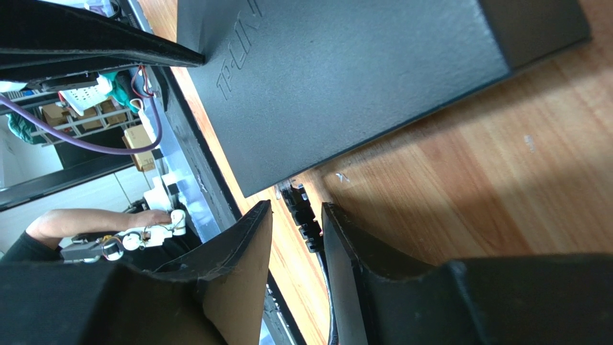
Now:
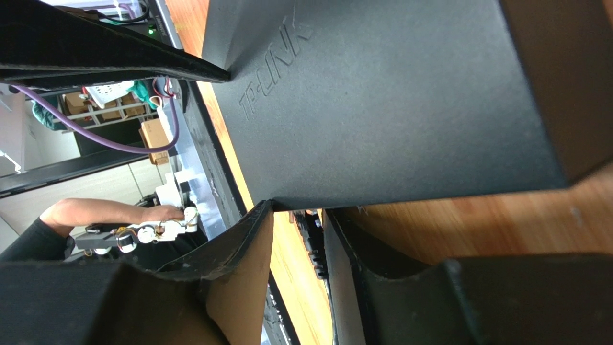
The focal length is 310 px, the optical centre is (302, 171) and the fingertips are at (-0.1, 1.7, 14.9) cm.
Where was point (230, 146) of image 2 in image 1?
[214, 137]
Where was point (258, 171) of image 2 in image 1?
[241, 152]
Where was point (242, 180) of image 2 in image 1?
[229, 171]
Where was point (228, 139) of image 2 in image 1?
[211, 131]
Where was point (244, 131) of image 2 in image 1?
[224, 113]
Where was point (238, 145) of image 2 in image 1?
[220, 130]
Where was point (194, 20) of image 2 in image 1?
[167, 14]
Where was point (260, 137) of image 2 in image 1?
[240, 115]
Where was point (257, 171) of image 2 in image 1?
[240, 153]
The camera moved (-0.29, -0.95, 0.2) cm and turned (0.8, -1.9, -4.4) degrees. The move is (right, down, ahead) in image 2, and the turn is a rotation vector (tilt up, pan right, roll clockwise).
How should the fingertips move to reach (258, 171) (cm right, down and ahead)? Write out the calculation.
Same point in image 1: (241, 152)
Lens distortion: small
Without the rotation = (241, 152) rotated by (-0.8, 1.9, 4.4) degrees = (253, 152)
Disparity in y = 152 - 171 = -19 px
Pixels from centre = 152 - 171 = -19 px
Depth = (focal length * move down - pixels from centre * move ahead) / disparity = (310 * (-0.95) - (-19) * 0.2) / (-19) = (-294.5 - (-3.8)) / (-19) = -290.7 / (-19) = 15.3 cm
Right of the camera = (x - centre x) * depth / focal length = (258 - 302) * 15.3 / 310 = -2.2 cm
Down from the camera = (y - centre y) * depth / focal length = (171 - 171) * 15.3 / 310 = 0.0 cm
Offset = (right, down, depth) - fingertips = (-2.2, 0.0, 15.3) - (-0.1, 1.7, 14.9) = (-2.1, -1.7, 0.4) cm
If I closed now, would that point be between the fingertips? no
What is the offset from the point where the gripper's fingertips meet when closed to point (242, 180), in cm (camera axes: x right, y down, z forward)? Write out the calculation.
Same point in image 1: (229, 171)
Lens distortion: small
Without the rotation = (229, 171) rotated by (-0.8, 1.9, 4.4) degrees = (240, 170)
Disparity in y = 170 - 180 = -10 px
Pixels from centre = 170 - 171 = -1 px
Depth = (focal length * move down - pixels from centre * move ahead) / disparity = (310 * (-0.95) - (-1) * 0.2) / (-10) = (-294.5 - (-0.2)) / (-10) = -294.3 / (-10) = 29.4 cm
Right of the camera = (x - centre x) * depth / focal length = (242 - 302) * 29.4 / 310 = -5.7 cm
Down from the camera = (y - centre y) * depth / focal length = (180 - 171) * 29.4 / 310 = 0.9 cm
Offset = (right, down, depth) - fingertips = (-5.7, 0.9, 29.4) - (-0.1, 1.7, 14.9) = (-5.6, -0.8, 14.5) cm
If I closed now, would that point be between the fingertips? no
